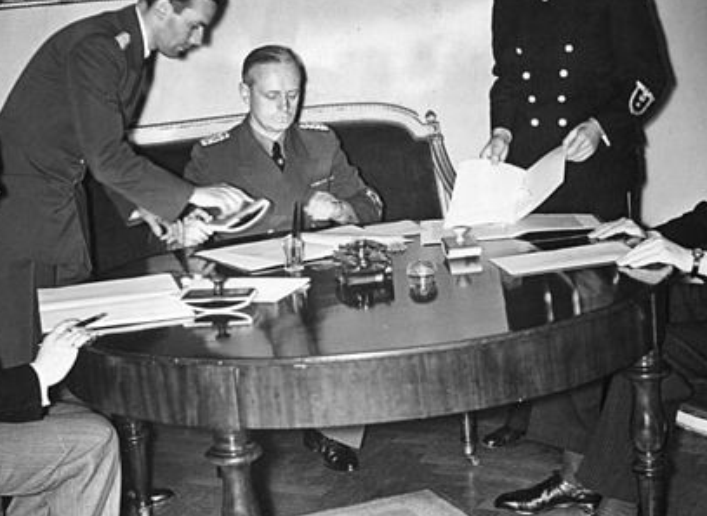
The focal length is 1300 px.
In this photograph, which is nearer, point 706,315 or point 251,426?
point 251,426

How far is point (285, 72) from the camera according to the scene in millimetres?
4560

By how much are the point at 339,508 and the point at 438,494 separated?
0.35m

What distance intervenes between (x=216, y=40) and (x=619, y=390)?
2.51 metres

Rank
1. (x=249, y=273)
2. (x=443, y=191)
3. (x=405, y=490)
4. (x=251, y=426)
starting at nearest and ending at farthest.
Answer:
(x=251, y=426) → (x=249, y=273) → (x=405, y=490) → (x=443, y=191)

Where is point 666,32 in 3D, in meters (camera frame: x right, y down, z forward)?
(1.50, -1.08, 6.18)

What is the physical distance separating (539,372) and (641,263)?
67cm

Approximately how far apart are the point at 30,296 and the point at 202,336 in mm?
1505

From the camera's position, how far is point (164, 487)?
4.73 meters

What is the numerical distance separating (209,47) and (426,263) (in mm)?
2279

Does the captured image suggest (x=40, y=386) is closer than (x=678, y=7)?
Yes

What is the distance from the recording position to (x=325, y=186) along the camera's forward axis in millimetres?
4803

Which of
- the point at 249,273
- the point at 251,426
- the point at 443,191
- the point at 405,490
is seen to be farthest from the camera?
the point at 443,191

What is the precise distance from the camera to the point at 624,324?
125 inches

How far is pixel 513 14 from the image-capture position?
16.5 feet

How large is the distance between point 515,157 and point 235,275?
1710 mm

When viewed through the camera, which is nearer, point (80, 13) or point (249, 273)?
point (249, 273)

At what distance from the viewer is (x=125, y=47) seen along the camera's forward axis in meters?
4.20

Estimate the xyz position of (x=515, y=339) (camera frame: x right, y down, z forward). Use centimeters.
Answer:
(37, 18, 294)

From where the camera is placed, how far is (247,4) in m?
5.44

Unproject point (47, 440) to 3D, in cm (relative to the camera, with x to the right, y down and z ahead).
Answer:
(-76, 45, 328)

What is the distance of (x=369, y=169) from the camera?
549cm

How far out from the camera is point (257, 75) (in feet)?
15.0
